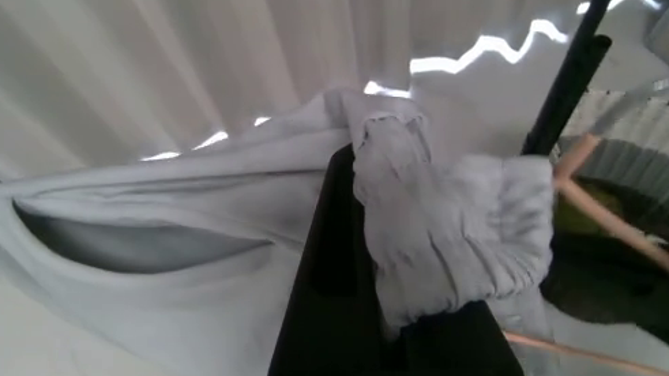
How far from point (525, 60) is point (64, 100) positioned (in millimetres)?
1431

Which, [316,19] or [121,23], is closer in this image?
[121,23]

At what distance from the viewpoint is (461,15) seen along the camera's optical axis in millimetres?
1352

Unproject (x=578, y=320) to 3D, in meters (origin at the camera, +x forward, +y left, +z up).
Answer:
(1.119, -0.612, -0.333)

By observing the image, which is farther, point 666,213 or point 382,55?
point 382,55

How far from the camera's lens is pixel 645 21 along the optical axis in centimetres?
153.0

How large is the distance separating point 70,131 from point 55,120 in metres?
0.055

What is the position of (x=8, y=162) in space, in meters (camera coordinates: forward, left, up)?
(1.189, 0.897, 0.069)

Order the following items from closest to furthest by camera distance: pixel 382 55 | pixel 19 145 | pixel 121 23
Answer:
1. pixel 121 23
2. pixel 19 145
3. pixel 382 55

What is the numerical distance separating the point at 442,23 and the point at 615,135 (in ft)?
2.030

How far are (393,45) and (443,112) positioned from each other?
28.4cm

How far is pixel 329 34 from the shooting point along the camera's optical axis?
122.6 cm

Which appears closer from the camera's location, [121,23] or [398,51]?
[121,23]

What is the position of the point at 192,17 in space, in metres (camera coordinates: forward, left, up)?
(1.044, 0.343, 0.415)

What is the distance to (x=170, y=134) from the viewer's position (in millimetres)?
1343

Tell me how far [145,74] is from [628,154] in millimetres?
1199

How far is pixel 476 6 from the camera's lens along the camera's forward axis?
1345 millimetres

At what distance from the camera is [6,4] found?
869 millimetres

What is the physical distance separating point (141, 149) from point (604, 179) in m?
1.307

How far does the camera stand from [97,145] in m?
1.260

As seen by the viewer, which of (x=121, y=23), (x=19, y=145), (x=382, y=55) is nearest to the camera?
(x=121, y=23)

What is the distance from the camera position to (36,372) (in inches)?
47.11

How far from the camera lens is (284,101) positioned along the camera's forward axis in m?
1.378
